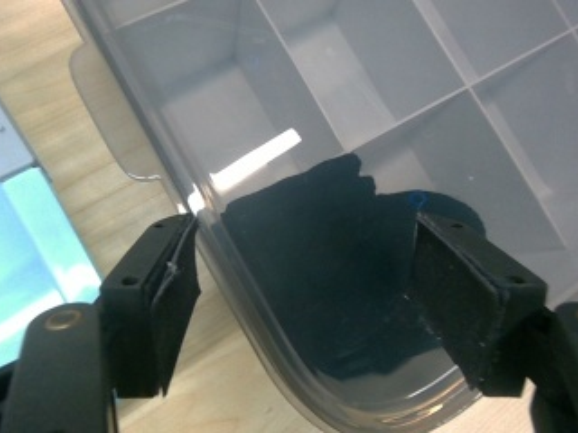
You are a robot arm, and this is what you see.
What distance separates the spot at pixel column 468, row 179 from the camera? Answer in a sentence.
It's 223 mm away.
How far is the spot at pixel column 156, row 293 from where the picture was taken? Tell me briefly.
72 mm, roughly.
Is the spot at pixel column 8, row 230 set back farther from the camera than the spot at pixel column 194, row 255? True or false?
True.
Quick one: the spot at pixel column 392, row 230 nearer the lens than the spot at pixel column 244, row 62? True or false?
True.
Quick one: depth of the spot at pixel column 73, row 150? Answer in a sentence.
The spot at pixel column 73, row 150 sits about 179 mm away.
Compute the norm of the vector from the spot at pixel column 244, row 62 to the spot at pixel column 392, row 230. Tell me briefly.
Roughly 125 mm in a straight line.
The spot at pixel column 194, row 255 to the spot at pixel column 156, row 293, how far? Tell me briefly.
Estimated: 21 mm.
